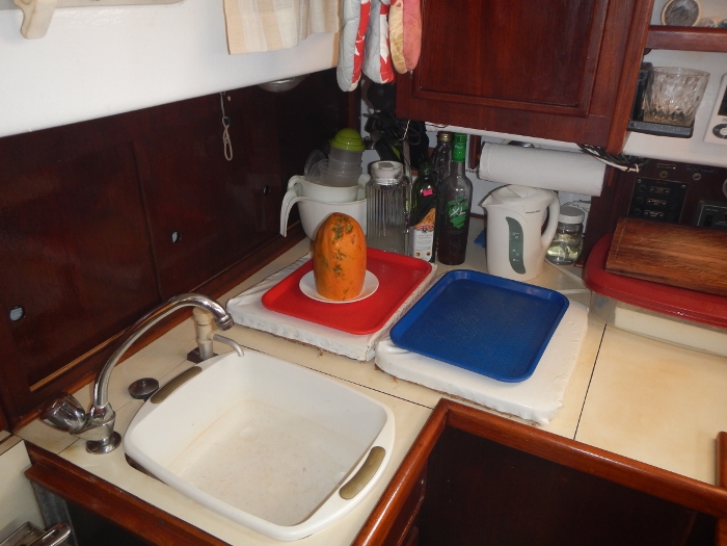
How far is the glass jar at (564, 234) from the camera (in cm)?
148.3
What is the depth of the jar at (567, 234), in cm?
148.3
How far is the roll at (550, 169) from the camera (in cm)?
121.8
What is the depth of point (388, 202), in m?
1.452
